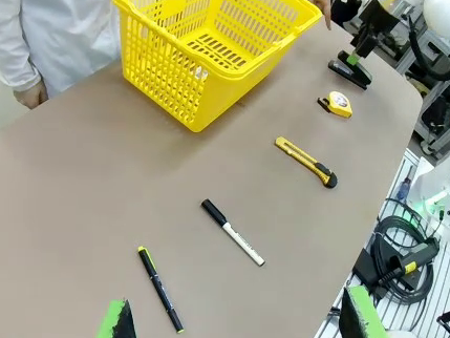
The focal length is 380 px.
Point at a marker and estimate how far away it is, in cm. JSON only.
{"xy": [208, 207], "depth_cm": 60.3}
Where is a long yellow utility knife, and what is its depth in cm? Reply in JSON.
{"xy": [327, 176], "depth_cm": 71.5}
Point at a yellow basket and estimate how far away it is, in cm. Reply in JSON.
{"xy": [208, 26], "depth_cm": 83.0}
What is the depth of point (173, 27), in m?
0.726
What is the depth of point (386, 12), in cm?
68.9
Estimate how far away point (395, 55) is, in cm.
315.5
